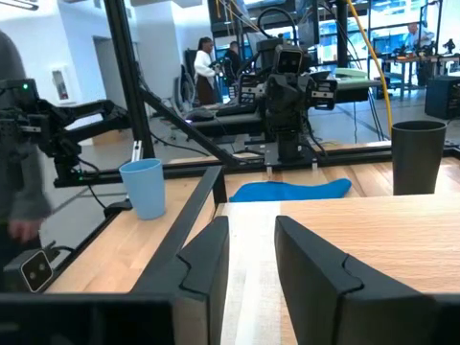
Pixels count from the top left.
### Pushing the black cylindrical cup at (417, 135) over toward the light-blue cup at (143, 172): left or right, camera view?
Left

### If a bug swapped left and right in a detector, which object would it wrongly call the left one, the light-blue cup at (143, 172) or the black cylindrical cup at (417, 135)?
The black cylindrical cup

